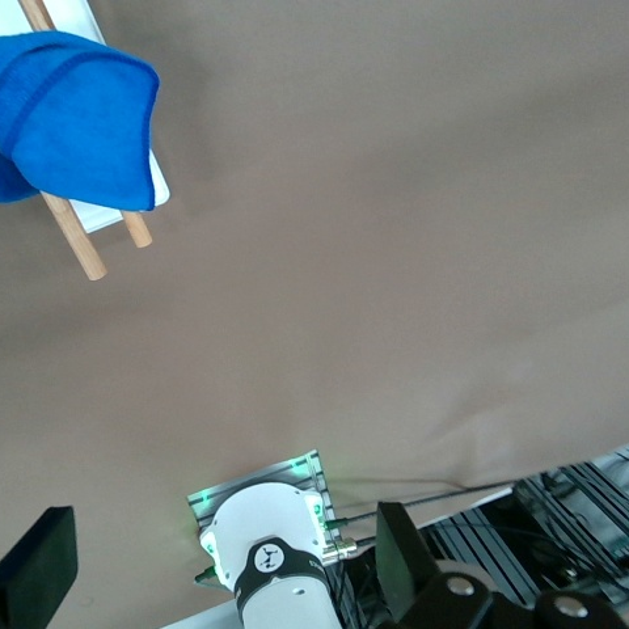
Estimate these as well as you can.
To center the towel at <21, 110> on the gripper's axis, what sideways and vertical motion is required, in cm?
left: 14; up: 18
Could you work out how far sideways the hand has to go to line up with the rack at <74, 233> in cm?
left: 13
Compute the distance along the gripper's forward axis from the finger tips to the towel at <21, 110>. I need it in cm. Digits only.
16
